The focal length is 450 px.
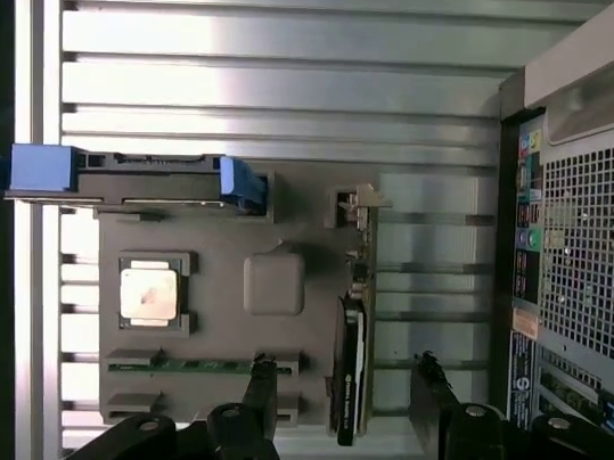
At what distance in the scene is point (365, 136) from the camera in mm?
355

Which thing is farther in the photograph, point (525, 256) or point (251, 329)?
point (251, 329)

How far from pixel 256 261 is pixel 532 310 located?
0.210 m

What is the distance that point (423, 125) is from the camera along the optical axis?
35.4cm

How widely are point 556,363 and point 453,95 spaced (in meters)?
0.212

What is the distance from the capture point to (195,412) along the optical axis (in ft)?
1.164

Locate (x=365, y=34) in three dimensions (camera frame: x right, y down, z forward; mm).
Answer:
(46, -154, 353)

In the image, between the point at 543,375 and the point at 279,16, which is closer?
the point at 543,375

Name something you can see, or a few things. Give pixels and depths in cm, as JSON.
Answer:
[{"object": "gpu", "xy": [350, 359], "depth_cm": 27.9}, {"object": "computer case", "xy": [599, 244], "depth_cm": 23.7}, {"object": "hard drive", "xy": [116, 179], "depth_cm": 20.5}, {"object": "table", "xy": [280, 72], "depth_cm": 35.6}, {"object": "holder", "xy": [43, 169], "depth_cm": 20.0}]

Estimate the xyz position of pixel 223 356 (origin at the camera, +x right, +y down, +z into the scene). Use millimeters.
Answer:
(-65, 100, 354)

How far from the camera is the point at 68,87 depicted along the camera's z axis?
1.190ft

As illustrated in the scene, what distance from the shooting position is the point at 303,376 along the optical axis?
1.162 ft

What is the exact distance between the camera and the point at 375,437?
35.8cm

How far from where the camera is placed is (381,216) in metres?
0.356

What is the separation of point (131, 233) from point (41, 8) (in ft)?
0.640

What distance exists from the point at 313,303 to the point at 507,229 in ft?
0.526

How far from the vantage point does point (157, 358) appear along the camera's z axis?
1.134ft

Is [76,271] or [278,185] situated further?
[76,271]
